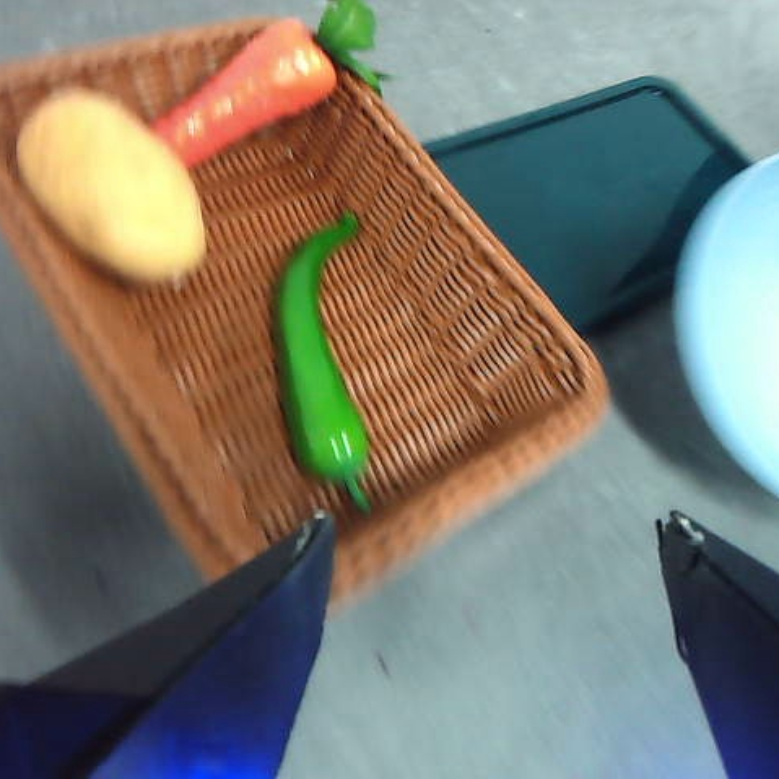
Horizontal alignment with the pepper at x=317, y=373 requires moving which way, left or right? left
What's the range from the camera to the pepper at x=317, y=373? about 333 millimetres
